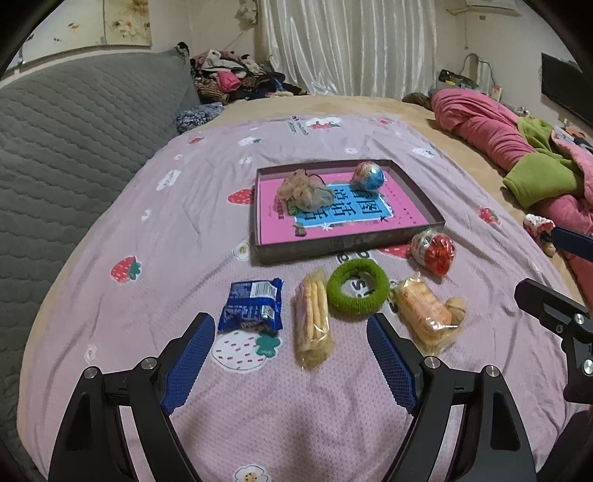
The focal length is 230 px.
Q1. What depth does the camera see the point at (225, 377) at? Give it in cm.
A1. Approximately 20.6 cm.

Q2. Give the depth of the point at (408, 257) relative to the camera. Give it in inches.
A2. The depth is 12.1 in.

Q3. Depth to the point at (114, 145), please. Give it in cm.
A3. About 54.7 cm from the camera.

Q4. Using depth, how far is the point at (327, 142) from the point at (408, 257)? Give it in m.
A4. I get 0.434 m.

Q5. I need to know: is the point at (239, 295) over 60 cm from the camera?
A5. No.

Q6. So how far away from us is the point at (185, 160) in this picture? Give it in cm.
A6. Approximately 59.2 cm.

